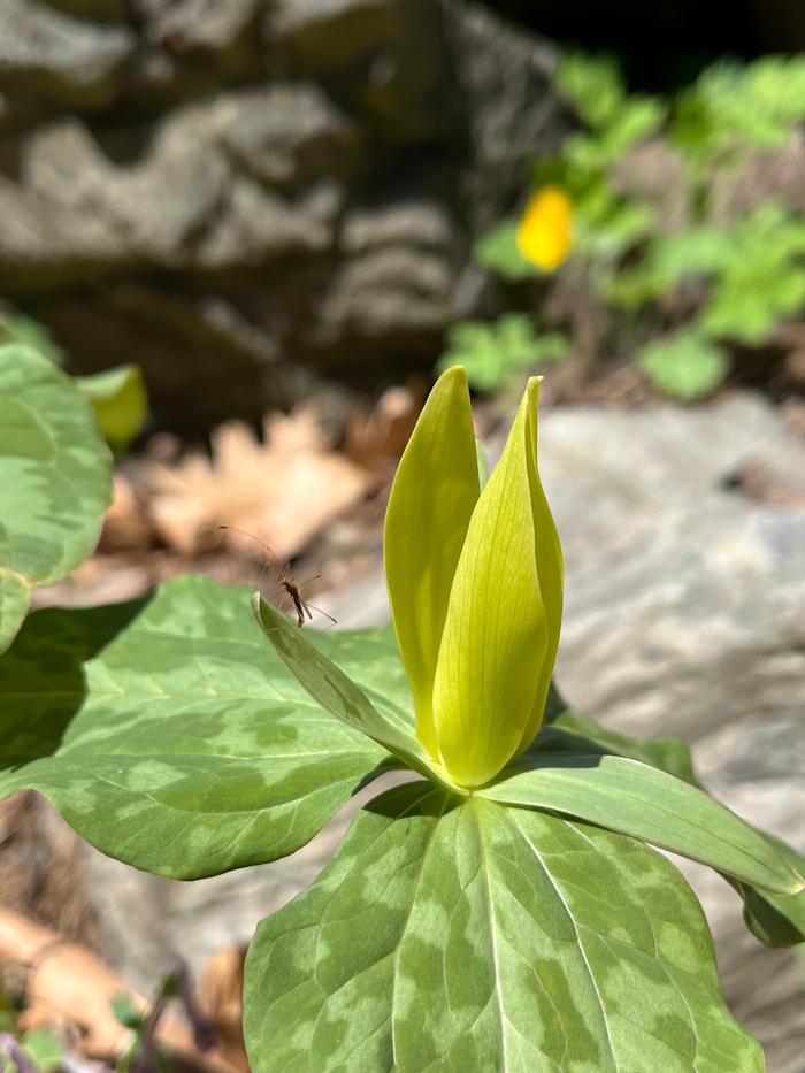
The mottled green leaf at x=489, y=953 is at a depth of 7 inches.
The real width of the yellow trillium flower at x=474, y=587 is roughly 1 inch.
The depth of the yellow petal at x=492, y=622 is 7 inches.
